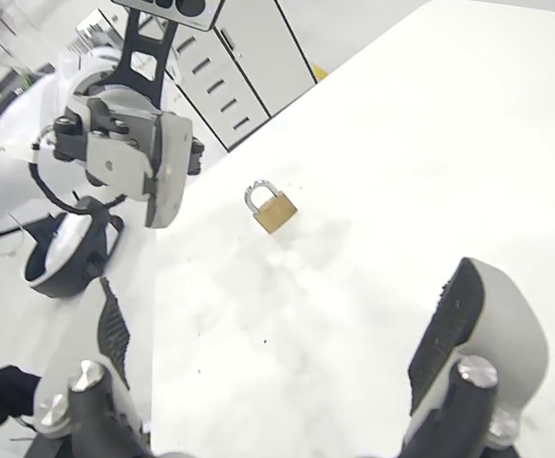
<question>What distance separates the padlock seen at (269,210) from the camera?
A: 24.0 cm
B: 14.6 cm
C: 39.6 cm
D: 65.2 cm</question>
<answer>C: 39.6 cm</answer>
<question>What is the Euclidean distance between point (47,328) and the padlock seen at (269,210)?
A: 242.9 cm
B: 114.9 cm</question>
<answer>A: 242.9 cm</answer>
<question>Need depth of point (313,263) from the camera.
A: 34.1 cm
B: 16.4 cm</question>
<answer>A: 34.1 cm</answer>
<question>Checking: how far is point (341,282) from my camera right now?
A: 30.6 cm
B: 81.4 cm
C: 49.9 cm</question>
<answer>A: 30.6 cm</answer>
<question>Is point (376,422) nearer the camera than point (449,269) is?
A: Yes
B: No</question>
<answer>A: Yes</answer>
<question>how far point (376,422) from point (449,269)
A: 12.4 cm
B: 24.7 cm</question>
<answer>A: 12.4 cm</answer>
